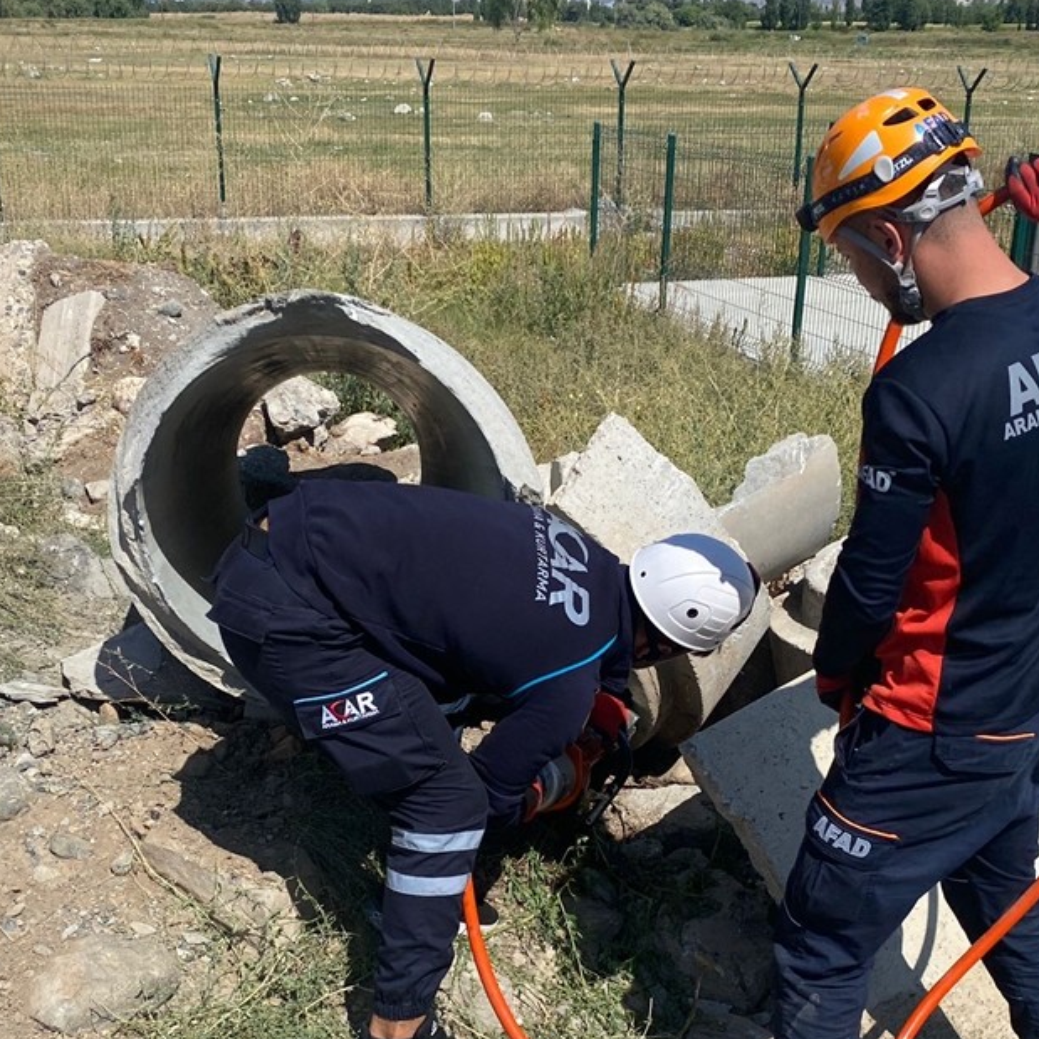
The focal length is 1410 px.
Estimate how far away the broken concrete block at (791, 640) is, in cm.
421.9
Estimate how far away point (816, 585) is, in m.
4.277
